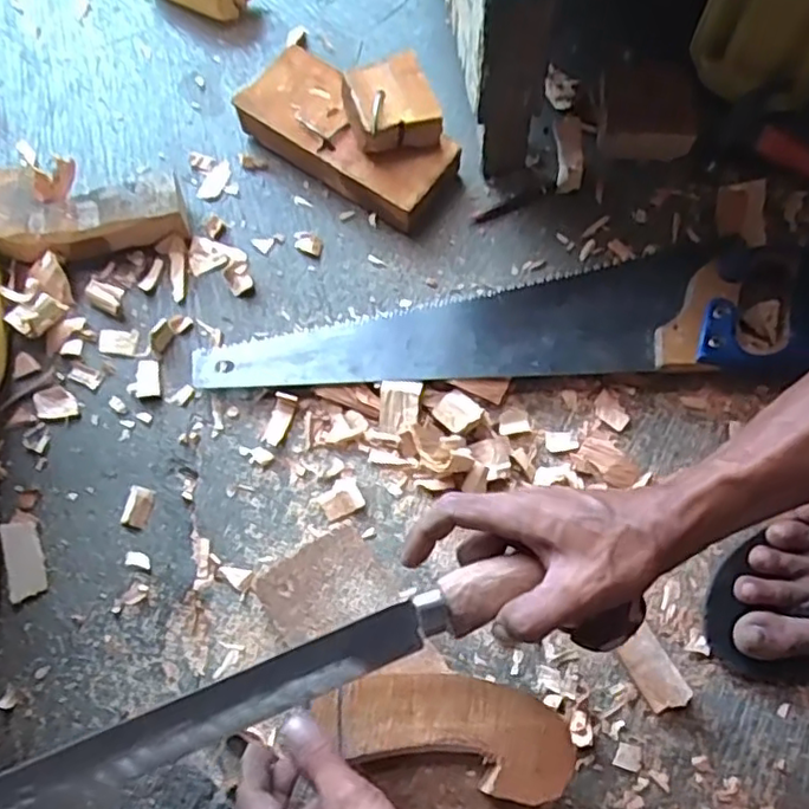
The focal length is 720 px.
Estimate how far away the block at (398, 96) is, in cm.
57.7
